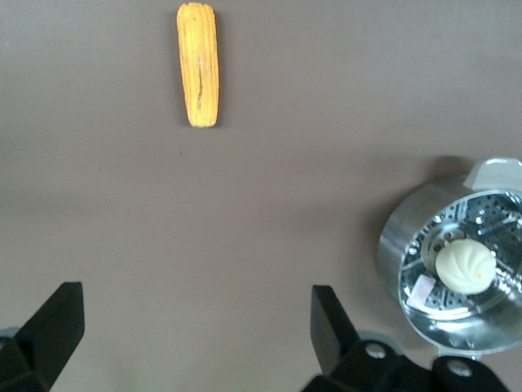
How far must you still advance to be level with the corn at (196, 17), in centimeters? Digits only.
33
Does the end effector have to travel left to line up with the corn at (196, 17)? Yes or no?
Yes.
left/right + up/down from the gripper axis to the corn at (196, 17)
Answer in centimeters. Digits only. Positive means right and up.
(-2, 19)
